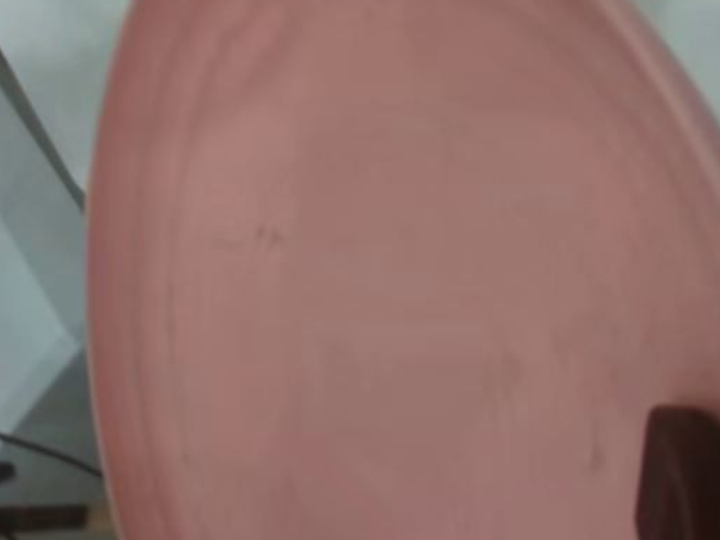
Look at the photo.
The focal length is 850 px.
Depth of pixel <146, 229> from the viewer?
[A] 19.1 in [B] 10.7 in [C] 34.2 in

[B]

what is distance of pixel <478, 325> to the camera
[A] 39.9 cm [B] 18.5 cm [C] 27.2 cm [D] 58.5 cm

[B]

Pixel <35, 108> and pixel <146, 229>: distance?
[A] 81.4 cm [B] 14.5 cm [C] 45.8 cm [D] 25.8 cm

[D]

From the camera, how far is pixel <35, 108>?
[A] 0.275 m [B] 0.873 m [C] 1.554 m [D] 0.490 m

[D]

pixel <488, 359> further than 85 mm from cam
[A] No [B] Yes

[B]

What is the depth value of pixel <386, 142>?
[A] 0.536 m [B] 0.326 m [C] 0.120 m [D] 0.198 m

[D]

